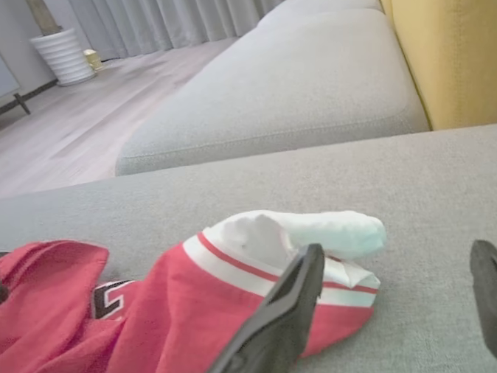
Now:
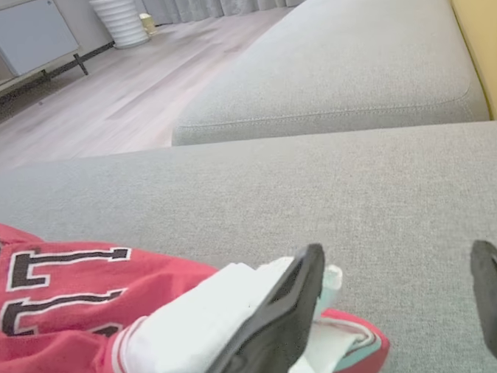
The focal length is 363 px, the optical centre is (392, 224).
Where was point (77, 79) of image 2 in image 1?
[18, 120]
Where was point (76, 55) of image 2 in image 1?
[16, 95]
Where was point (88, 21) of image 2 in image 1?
[28, 60]
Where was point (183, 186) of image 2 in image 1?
[121, 213]
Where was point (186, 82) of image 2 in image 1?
[135, 116]
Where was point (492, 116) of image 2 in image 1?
[431, 127]
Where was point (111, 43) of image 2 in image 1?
[54, 81]
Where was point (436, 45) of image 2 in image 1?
[376, 66]
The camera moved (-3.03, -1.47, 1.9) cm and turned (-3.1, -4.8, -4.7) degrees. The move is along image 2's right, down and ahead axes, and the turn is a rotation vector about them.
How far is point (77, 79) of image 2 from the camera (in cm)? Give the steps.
In image 1: (18, 120)
Lens distortion: too large to triangulate
Depth by eye: about 230.5 cm
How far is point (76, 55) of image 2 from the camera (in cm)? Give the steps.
In image 1: (16, 95)
Lens distortion: too large to triangulate
Depth by eye: about 231.3 cm
